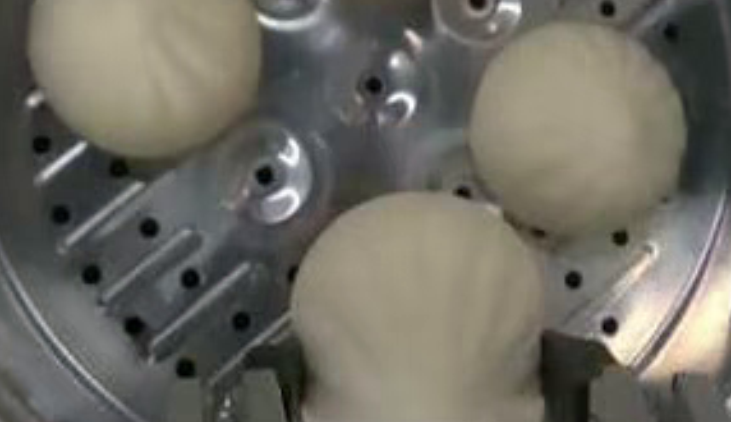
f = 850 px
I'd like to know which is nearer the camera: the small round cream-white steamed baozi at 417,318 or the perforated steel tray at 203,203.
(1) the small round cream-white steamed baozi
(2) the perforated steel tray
1
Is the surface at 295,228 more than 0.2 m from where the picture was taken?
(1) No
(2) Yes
2
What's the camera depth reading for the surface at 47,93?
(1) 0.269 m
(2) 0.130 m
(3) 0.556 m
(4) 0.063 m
1
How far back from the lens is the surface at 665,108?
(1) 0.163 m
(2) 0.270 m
2
